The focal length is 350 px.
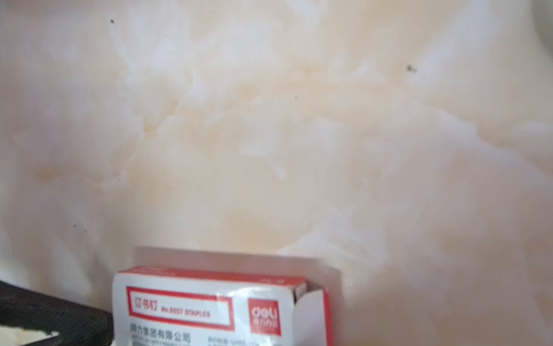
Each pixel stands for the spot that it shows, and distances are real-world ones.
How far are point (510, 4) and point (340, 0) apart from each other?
0.041 m

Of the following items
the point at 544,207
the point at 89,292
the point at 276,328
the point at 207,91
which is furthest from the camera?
the point at 89,292

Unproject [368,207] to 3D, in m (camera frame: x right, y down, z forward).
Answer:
(0.025, 0.009, 0.094)

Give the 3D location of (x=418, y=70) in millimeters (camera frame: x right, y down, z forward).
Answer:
(36, -24, 86)

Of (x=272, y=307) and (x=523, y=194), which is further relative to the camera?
(x=272, y=307)

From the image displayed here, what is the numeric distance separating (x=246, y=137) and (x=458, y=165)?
61mm

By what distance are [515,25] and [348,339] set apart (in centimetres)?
8.6

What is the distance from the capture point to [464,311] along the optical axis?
0.272 ft

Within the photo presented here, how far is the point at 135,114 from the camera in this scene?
0.133 meters

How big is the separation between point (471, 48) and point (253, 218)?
0.074 meters

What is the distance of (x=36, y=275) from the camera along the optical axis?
6.49 inches

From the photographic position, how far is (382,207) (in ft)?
0.301

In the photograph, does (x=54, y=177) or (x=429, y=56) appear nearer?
(x=429, y=56)

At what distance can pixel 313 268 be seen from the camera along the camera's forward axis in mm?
102

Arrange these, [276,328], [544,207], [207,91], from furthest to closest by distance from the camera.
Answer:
[207,91]
[276,328]
[544,207]

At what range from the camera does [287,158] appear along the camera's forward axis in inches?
4.12

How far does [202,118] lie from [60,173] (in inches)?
2.97

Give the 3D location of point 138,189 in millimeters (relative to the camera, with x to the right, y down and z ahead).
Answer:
(-50, 6, 134)

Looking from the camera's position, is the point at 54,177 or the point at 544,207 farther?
the point at 54,177

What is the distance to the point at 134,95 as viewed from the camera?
13.3 centimetres

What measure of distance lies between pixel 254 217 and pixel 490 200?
66 millimetres

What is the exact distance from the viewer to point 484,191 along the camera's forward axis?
0.263 feet

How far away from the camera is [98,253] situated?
146mm
